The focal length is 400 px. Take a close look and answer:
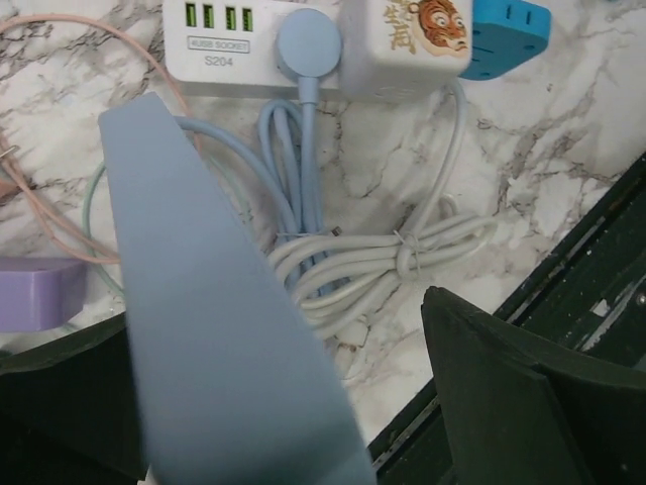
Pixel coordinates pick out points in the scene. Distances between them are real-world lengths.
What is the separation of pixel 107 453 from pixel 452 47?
8.35 inches

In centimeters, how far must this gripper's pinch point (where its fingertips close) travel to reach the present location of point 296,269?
7.9

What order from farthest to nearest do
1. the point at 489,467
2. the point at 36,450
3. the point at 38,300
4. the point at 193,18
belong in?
the point at 193,18
the point at 38,300
the point at 489,467
the point at 36,450

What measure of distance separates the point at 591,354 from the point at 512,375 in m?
0.35

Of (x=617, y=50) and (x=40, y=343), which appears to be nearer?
(x=40, y=343)

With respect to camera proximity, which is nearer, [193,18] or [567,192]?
[193,18]

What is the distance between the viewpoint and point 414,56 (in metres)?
0.19

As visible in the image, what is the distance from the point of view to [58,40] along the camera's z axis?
230 mm

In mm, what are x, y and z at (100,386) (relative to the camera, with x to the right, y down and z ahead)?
(-50, 31, 88)

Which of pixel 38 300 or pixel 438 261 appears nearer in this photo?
pixel 38 300

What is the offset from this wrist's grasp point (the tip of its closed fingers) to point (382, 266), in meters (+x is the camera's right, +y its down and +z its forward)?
(0.040, -0.007, 0.090)

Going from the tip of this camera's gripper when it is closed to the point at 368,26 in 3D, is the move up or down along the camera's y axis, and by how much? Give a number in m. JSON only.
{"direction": "up", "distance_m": 0.123}

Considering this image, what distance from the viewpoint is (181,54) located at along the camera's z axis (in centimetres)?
22.0

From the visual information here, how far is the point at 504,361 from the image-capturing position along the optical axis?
8.4 cm

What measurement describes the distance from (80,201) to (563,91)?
0.37 m

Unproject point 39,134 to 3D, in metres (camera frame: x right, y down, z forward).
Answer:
(-0.170, -0.067, 0.232)

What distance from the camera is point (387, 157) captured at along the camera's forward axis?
29.0 centimetres

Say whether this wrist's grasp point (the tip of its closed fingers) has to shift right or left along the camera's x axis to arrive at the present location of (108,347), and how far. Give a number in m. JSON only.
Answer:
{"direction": "left", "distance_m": 0.044}

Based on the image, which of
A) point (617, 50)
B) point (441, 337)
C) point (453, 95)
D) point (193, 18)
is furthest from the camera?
point (617, 50)

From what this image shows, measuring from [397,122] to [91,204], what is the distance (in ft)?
0.70

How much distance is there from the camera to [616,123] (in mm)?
341

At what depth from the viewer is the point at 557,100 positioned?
323 mm

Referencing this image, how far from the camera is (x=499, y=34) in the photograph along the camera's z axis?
0.21 meters

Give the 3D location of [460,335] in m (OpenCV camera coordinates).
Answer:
(0.037, 0.024, 0.109)

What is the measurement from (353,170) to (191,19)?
136 mm

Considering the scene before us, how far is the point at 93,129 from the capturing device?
23.9cm

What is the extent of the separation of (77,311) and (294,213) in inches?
5.42
